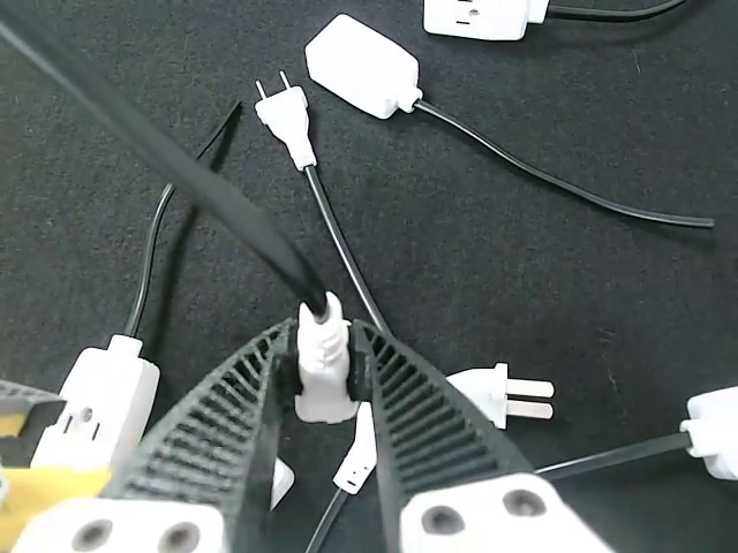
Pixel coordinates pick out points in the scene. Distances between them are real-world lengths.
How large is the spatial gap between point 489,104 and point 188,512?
0.737ft

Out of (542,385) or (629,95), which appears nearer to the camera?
(542,385)

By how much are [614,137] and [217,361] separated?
0.199m

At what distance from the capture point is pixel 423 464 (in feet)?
0.286

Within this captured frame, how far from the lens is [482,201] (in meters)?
0.230

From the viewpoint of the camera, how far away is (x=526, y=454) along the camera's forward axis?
18.7 cm

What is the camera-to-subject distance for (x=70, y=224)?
248 mm

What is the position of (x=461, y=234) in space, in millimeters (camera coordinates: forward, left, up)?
(225, -36, 18)

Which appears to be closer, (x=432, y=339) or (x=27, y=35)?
(x=27, y=35)

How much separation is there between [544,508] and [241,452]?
0.050 metres

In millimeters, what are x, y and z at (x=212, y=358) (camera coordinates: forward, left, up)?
(216, 69, -34)

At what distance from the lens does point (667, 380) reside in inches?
7.52

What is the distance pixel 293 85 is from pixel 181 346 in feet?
0.468

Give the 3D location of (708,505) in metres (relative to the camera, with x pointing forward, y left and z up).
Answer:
(0.174, -0.110, -0.076)

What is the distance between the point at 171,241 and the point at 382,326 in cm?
10.9

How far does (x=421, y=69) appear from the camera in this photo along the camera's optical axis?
26.3 centimetres

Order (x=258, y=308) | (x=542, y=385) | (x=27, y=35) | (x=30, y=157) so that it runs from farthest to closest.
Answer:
1. (x=30, y=157)
2. (x=258, y=308)
3. (x=542, y=385)
4. (x=27, y=35)

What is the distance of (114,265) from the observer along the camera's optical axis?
23.8 cm

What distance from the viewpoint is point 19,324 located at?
230 millimetres

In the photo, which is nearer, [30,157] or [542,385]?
[542,385]

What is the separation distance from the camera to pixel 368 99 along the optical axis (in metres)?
0.249

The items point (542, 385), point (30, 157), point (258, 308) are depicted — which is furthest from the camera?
point (30, 157)

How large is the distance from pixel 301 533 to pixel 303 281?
0.394 ft
